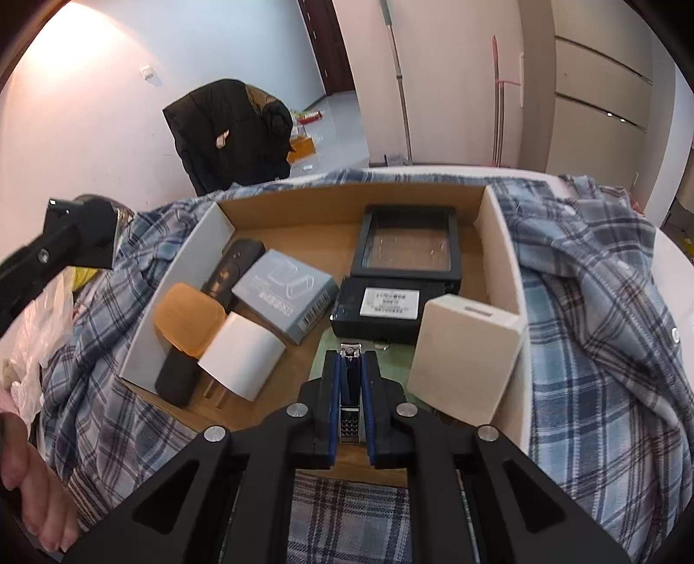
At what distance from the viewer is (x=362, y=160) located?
1791 millimetres

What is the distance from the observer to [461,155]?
1334 millimetres

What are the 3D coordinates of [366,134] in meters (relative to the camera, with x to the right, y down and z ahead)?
(0.127, -0.948, 1.431)

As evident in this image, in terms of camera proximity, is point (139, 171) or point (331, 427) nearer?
point (331, 427)

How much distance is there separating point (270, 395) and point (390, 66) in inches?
60.70

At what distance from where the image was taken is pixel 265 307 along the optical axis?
16.6 centimetres

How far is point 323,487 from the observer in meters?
0.12

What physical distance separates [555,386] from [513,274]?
3.01 inches

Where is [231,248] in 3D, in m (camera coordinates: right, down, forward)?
(-0.102, -0.037, 0.221)

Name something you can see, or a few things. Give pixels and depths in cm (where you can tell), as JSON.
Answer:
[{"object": "grey-blue carton", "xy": [286, 293], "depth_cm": 17.0}, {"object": "black labelled box", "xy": [381, 310], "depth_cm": 14.4}, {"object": "orange case", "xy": [187, 317], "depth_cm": 16.0}, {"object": "plaid shirt cloth", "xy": [599, 304]}, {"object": "shallow cardboard box", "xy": [494, 226], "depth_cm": 14.5}, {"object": "black framed case", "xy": [407, 242], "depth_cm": 17.8}]

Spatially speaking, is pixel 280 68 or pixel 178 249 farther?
pixel 280 68

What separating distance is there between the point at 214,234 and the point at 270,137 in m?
1.21

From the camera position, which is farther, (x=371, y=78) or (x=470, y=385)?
(x=371, y=78)

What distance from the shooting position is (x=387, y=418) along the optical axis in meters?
0.07

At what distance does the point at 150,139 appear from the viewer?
1.21m

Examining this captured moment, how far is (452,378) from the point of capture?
0.10 meters

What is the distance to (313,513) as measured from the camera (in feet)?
0.35

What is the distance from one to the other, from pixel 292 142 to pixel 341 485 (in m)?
2.20
